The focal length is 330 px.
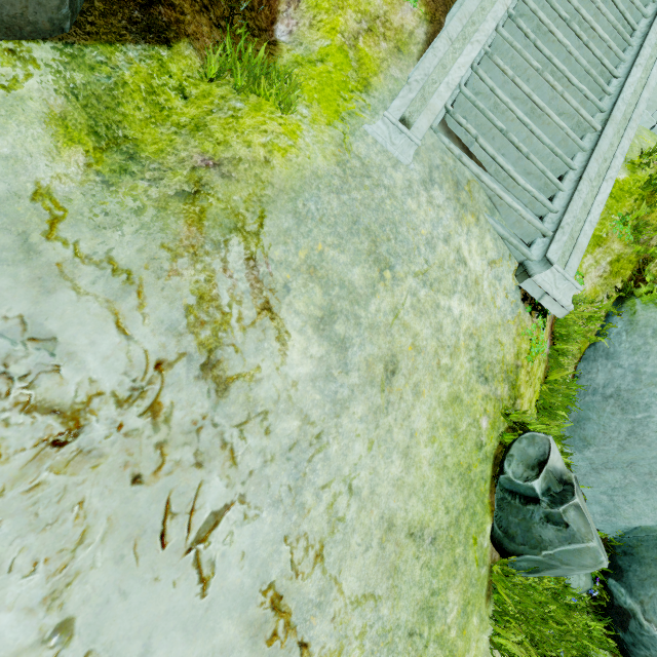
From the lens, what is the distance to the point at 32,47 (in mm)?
2119

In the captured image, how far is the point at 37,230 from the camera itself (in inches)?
79.5

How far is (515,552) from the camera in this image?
318 cm

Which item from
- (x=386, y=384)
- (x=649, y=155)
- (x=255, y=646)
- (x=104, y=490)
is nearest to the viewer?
(x=104, y=490)

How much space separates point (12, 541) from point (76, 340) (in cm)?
109

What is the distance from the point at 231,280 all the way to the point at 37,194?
1263mm

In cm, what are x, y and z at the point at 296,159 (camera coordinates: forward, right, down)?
(273, -27, -141)

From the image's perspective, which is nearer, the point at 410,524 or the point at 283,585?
the point at 283,585

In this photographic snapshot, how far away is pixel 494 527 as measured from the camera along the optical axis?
3.38m

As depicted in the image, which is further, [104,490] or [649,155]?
[649,155]

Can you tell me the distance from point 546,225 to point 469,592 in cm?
435

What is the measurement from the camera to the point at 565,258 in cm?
416

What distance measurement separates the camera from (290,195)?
2.66 meters

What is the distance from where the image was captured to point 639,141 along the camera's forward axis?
6.15 metres

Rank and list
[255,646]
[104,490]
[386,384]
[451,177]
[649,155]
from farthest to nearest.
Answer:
[649,155] > [451,177] > [386,384] > [255,646] > [104,490]

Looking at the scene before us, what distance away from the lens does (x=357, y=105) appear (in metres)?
3.40

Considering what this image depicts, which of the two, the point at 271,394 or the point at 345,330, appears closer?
the point at 271,394

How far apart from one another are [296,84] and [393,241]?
169 cm

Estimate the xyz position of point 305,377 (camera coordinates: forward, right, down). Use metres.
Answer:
(2.48, -0.17, 0.37)

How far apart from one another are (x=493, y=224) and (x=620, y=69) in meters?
3.90

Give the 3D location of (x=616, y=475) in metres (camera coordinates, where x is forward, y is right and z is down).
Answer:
(5.12, 4.49, 2.30)

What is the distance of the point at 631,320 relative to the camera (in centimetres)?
523

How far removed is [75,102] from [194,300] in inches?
60.4
